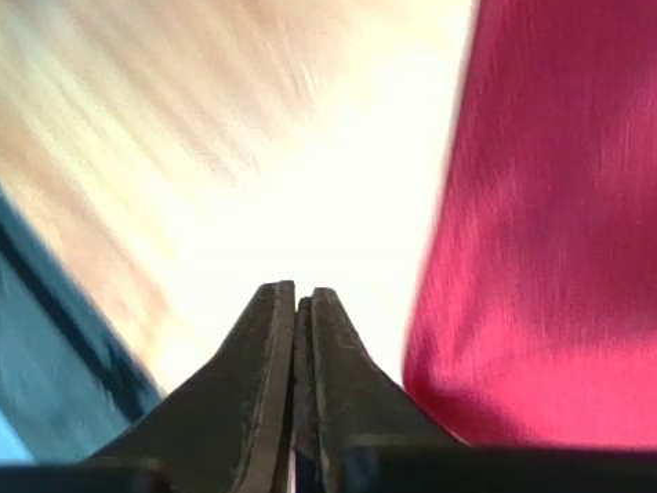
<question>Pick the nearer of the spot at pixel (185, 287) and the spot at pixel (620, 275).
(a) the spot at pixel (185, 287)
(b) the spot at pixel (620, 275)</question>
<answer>b</answer>
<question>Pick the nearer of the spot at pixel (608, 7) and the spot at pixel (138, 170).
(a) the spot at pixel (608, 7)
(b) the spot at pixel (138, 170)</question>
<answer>a</answer>
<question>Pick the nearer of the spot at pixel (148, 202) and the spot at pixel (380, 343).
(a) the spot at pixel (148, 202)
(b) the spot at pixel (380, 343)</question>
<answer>b</answer>
